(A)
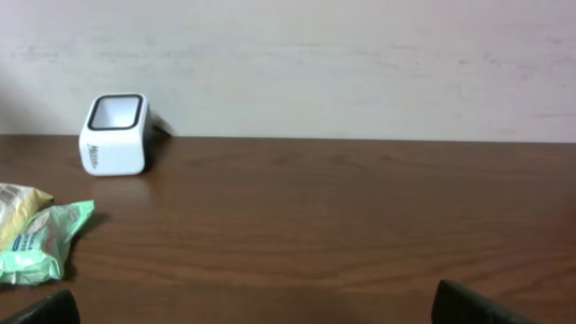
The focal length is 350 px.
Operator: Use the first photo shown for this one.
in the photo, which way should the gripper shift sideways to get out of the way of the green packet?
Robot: right
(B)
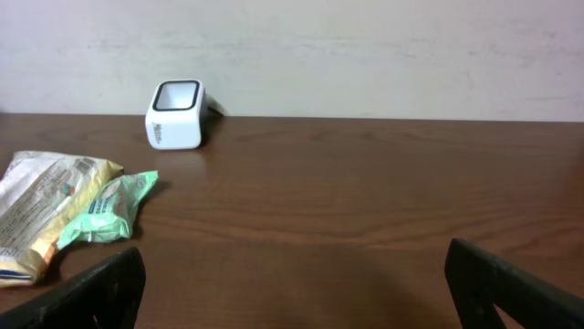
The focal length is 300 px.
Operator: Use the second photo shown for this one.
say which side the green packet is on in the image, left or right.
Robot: left
